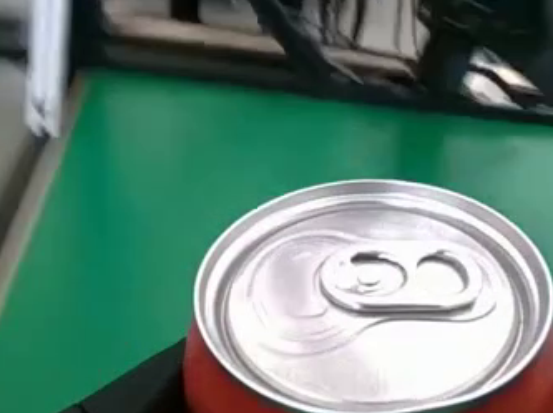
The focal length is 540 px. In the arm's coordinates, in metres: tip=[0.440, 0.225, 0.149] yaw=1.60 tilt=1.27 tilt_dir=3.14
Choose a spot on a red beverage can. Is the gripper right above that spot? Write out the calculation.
Red beverage can: at (372, 344)
Going straight down, the gripper lands at: (370, 361)
Error right in the picture ≈ -0.006 m
Error up in the picture ≈ -0.021 m (measured parallel to the ground, though from here the point appears above the landing spot)
Picture right, in the arm's axes = (cos(yaw), sin(yaw)) = (cos(1.60), sin(1.60)) = (-0.029, 1.000)
Picture up, in the arm's axes = (-sin(yaw), cos(yaw)) = (-1.000, -0.029)
Move = error right * picture right + error up * picture up = -0.006 * (-0.029, 1.000) + (-0.021) * (-1.000, -0.029) = (0.021, -0.005) m
Target = tip + move = (0.440, 0.225) + (0.021, -0.005) = (0.461, 0.220) m
Length of the move = sqrt(0.021^2 + (-0.005)^2) = 0.022 m
Lined up (within 0.02 m)? 0.022 >= 0.02, so no
